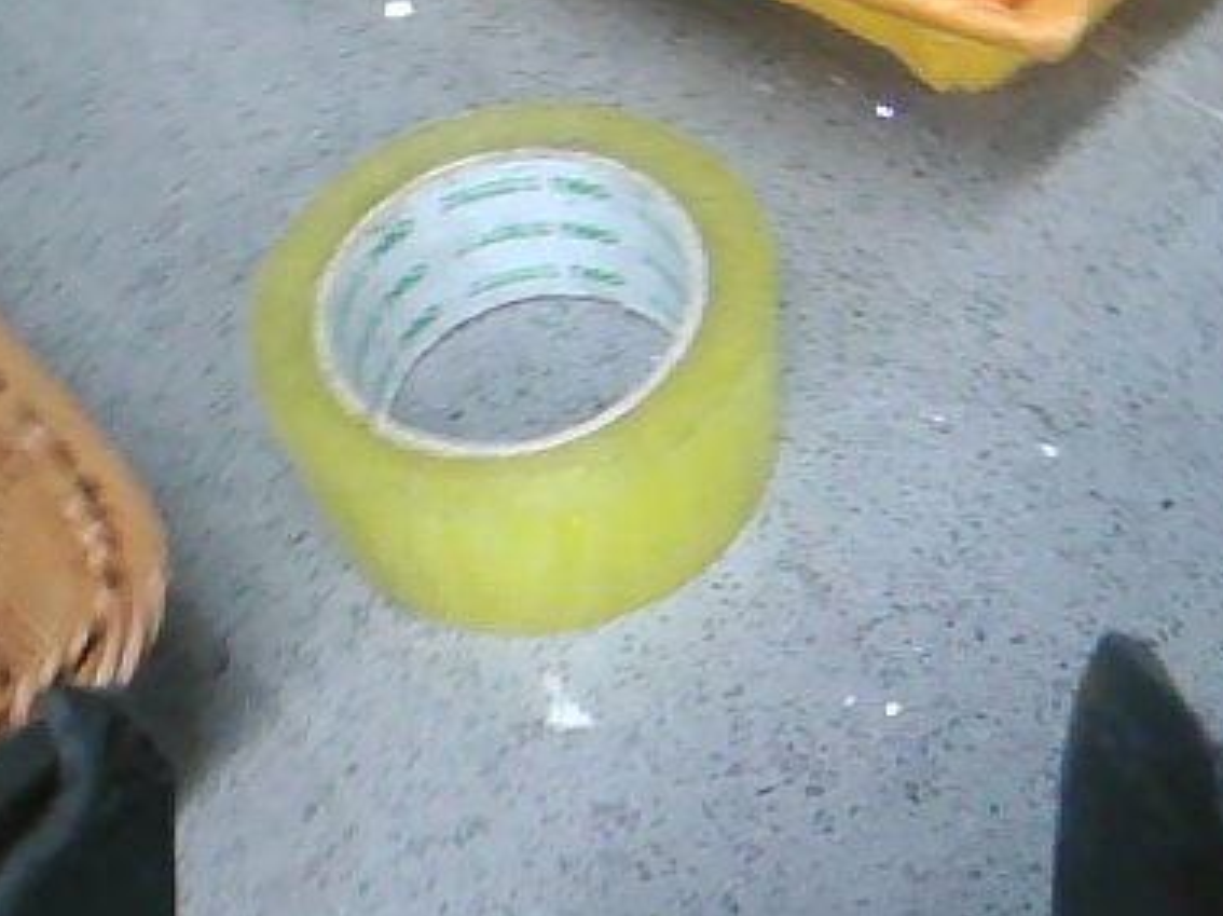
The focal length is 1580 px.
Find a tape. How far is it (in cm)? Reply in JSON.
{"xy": [496, 208], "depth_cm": 36.3}
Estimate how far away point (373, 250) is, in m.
0.350
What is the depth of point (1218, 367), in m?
0.356
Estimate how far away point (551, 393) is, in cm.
37.5
